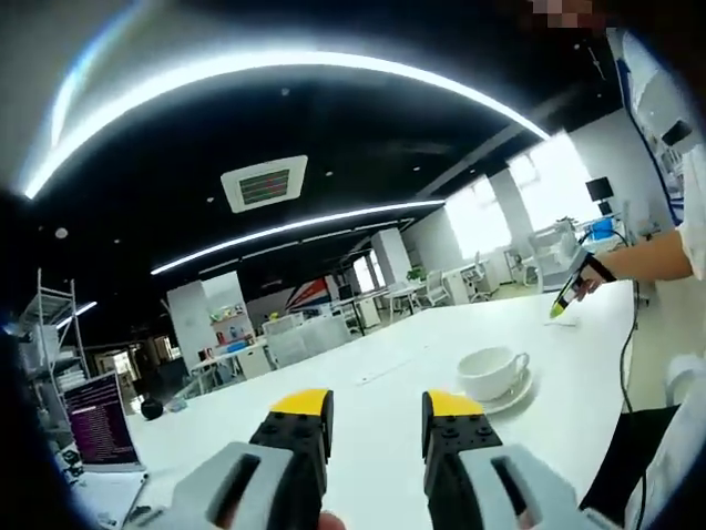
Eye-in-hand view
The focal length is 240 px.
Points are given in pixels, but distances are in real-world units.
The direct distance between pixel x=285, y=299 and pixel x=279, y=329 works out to 7.9 ft.
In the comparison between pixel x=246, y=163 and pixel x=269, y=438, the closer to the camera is pixel x=269, y=438.
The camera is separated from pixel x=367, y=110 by 6.8 ft.
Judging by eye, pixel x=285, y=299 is 17.1 ft from the camera.
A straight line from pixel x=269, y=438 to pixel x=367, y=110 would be 8.7 ft long.
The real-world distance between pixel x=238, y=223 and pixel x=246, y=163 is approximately 4.6 ft.
